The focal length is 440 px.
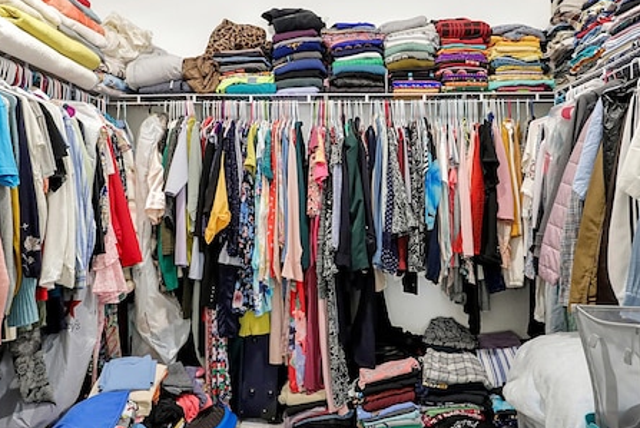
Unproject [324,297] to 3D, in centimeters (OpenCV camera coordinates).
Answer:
(3, 47, 256)

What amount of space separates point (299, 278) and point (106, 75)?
5.32 ft

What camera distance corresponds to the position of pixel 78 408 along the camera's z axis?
1.98 metres

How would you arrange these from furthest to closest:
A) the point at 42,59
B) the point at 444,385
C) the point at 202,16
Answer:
the point at 202,16, the point at 444,385, the point at 42,59

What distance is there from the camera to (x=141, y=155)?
2605mm

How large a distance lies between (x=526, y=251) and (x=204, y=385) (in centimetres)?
203

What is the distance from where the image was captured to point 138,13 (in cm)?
303

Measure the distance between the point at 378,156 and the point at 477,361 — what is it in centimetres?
131

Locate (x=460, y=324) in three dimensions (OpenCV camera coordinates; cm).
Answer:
(92, 71, 284)

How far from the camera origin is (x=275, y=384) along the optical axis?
2696 mm

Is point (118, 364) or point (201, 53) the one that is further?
point (201, 53)

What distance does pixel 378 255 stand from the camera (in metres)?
2.40

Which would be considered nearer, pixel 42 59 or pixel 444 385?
pixel 42 59

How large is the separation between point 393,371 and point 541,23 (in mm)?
2493

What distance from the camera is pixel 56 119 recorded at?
1884 millimetres

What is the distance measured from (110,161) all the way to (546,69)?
262 cm

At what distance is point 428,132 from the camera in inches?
98.8

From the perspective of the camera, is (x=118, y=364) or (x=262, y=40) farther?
(x=262, y=40)

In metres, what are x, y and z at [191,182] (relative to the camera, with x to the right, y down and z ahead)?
(-0.72, -0.18, 2.52)

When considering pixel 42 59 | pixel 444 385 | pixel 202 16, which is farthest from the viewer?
pixel 202 16

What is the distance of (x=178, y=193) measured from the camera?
98.9 inches

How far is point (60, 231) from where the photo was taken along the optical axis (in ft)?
5.92

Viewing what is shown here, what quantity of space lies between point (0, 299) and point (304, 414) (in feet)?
5.59
